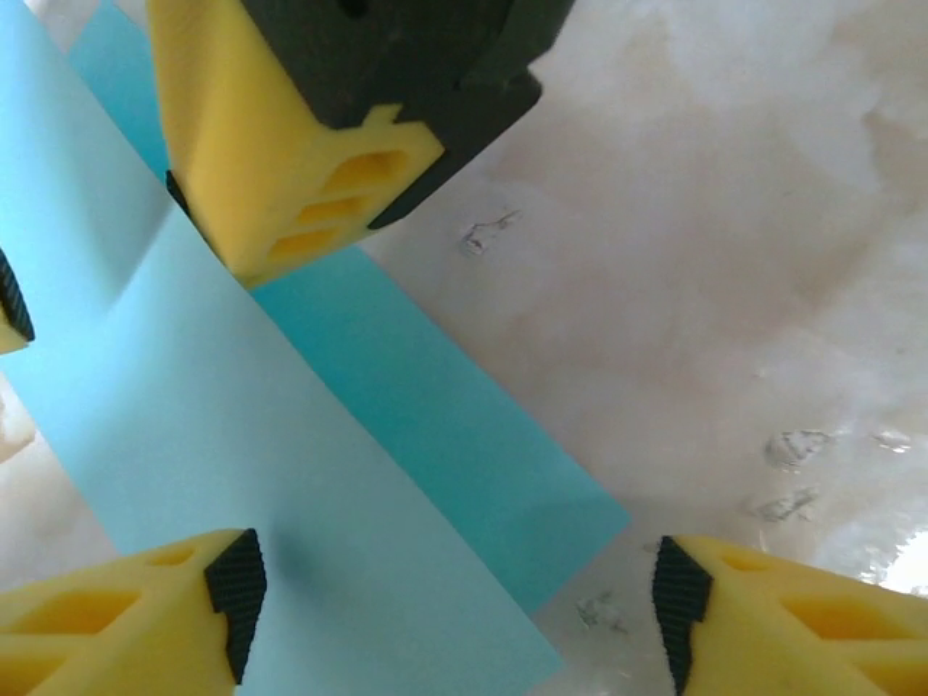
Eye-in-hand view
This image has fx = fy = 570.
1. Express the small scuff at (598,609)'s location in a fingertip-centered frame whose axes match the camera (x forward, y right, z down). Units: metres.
(0.015, 0.027, 0.015)
